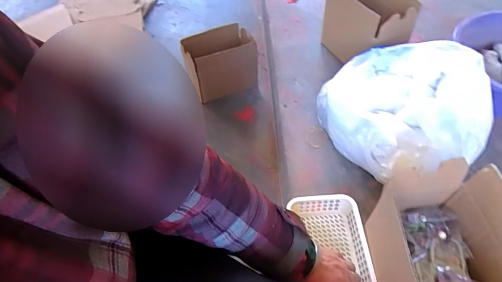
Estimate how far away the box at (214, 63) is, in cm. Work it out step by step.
Edge pixels: (185, 69), (256, 47)
Actual size ≈ 23.8 cm
Apparent size = √((256 − 185)² + (69 − 47)²) = 74 px
Focal length ≈ 330 px
Distance = focal length × actual size ÷ apparent size = 330 × 23.8 ÷ 74 = 106.1 cm
